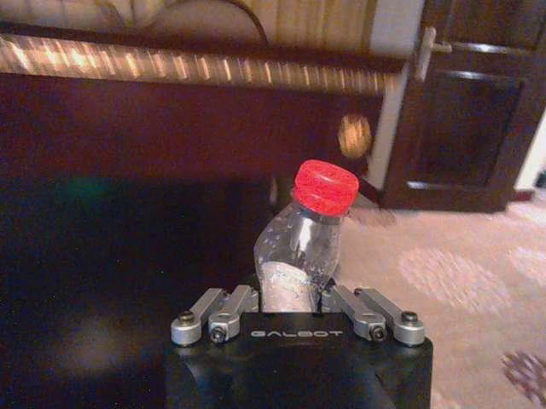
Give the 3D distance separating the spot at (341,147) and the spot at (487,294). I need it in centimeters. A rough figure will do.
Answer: Approximately 129 cm.
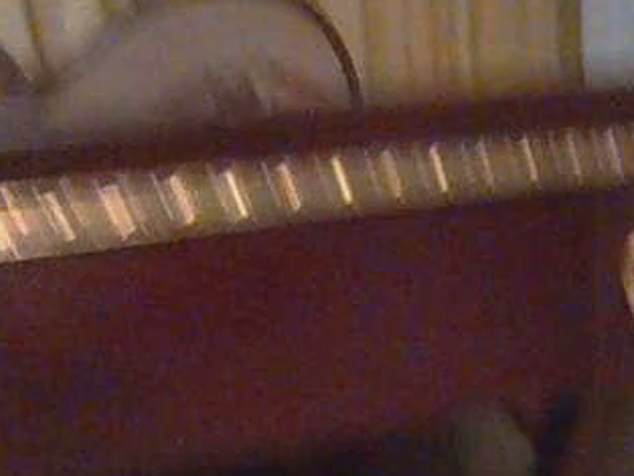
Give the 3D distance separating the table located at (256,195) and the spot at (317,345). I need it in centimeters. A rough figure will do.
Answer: Approximately 7 cm.
